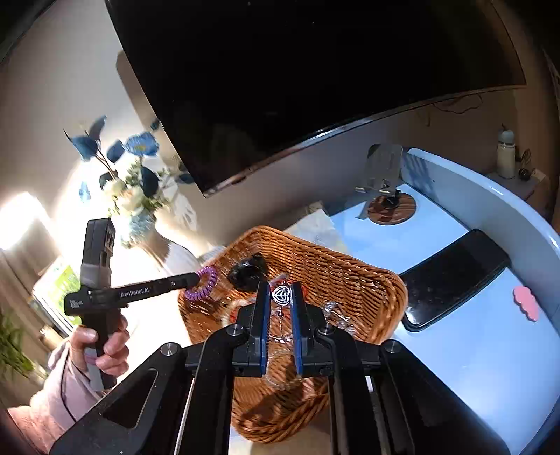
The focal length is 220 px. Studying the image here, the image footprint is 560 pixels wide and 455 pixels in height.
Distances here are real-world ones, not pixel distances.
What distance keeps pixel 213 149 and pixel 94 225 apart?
202mm

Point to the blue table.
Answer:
[483,350]

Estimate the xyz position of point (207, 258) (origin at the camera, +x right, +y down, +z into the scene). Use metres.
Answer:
(-0.171, 0.058, 0.483)

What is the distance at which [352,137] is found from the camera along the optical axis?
1.265ft

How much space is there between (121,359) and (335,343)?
26.3 cm

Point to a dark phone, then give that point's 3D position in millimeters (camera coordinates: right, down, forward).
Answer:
(452, 277), at (201, 51, 188)

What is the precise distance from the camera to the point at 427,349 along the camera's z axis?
0.15m

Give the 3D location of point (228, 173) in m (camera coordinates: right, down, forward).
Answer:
(-0.080, -0.094, 0.318)

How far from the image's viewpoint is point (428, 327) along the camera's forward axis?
17.0cm

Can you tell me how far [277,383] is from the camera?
18.0 cm

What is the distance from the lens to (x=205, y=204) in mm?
456

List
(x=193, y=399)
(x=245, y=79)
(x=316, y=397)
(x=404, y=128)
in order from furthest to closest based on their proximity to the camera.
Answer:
(x=404, y=128) > (x=245, y=79) > (x=316, y=397) > (x=193, y=399)

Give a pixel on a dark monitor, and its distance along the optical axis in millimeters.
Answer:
(298, 81), 249 millimeters

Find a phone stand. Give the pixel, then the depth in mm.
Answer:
(385, 182), 301 mm

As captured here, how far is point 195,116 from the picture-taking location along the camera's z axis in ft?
0.88

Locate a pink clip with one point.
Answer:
(525, 303)

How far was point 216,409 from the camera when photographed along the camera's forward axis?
4.1cm

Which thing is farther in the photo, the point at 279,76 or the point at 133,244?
the point at 133,244

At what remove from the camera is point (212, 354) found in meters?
0.07

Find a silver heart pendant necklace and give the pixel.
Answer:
(282, 295)

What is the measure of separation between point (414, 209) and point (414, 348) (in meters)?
0.24

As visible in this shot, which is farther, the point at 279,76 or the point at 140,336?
the point at 140,336

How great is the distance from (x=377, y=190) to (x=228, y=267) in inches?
10.94
